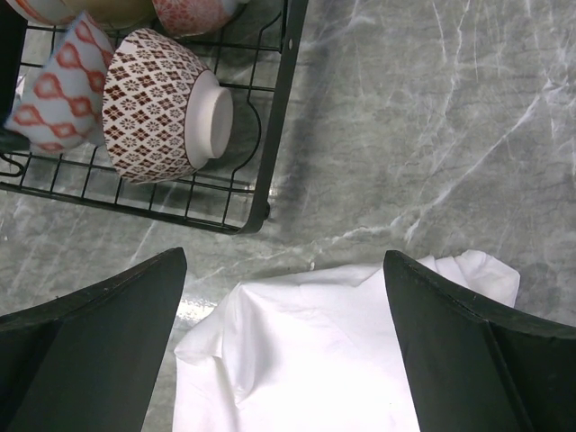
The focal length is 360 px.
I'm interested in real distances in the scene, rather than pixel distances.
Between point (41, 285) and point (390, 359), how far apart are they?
0.352m

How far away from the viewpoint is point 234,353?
28.2 cm

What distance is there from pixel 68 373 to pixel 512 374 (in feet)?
0.288

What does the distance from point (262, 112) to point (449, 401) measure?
0.954 ft

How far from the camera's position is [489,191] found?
0.296 metres

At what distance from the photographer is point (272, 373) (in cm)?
30.9

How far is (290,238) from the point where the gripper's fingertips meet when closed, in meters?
0.173

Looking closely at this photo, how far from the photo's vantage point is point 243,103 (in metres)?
0.334

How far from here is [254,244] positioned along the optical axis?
32.8cm

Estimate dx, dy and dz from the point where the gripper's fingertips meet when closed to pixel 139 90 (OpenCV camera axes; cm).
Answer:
(-9.4, -9.8, 7.5)

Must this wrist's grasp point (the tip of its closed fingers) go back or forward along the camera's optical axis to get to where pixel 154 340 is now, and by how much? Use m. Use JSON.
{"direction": "back", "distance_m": 0.031}

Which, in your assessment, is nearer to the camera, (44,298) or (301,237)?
(301,237)

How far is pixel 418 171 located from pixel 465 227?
0.061 metres

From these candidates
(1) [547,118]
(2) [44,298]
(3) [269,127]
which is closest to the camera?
(3) [269,127]

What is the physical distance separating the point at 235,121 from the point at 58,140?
14.5 centimetres

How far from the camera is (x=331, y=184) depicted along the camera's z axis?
12.51 inches

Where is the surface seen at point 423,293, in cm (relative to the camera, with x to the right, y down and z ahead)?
(3.8, 2.3, 10.4)

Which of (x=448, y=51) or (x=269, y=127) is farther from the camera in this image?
(x=448, y=51)

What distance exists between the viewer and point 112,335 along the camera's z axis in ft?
0.304

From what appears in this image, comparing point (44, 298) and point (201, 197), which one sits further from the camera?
point (44, 298)

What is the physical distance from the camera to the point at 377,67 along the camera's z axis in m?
0.315

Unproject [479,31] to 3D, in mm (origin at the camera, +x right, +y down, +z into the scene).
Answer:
(159, -159, 302)

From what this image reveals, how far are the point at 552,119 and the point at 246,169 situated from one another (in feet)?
0.868

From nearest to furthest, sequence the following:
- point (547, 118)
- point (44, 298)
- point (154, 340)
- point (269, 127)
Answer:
point (154, 340), point (269, 127), point (547, 118), point (44, 298)

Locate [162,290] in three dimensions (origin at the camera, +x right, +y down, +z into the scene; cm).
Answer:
(-4.7, 2.7, 12.5)

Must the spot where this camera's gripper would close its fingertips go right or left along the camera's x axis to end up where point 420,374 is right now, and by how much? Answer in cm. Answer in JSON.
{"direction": "right", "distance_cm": 4.3}

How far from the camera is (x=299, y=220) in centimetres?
32.2
